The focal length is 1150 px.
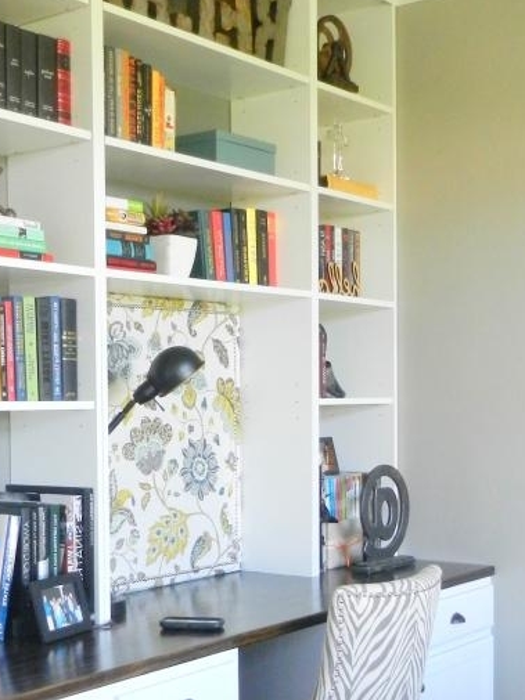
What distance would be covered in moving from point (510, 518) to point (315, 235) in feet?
3.40

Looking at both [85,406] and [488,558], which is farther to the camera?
[488,558]

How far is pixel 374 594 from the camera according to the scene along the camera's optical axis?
2.44 m

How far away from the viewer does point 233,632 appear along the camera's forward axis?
8.23 ft

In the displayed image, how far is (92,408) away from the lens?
259cm

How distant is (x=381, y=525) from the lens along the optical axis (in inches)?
135

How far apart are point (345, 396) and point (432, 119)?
90cm

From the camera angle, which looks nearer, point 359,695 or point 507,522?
point 359,695

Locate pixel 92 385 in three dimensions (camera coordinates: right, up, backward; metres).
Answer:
(-0.39, -0.08, -2.59)

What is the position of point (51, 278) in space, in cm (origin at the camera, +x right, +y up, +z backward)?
(-48, 16, -264)

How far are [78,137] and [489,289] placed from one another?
152 centimetres

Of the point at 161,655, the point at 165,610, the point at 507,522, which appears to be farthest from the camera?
the point at 507,522

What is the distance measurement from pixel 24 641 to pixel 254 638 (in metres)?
0.52

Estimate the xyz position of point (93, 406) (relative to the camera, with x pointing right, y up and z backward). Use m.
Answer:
(-0.38, -0.13, -2.59)

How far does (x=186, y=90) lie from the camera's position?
11.3 ft

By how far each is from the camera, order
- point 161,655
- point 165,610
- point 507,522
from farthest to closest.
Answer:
point 507,522, point 165,610, point 161,655

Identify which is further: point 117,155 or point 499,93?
point 499,93

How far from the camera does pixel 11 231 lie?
8.08 feet

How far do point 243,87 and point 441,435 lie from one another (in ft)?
4.00

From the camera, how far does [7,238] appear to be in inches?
96.7

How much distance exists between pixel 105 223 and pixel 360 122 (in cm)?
131

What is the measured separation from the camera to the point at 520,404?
353cm

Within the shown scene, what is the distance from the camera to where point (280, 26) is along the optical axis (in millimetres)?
3388
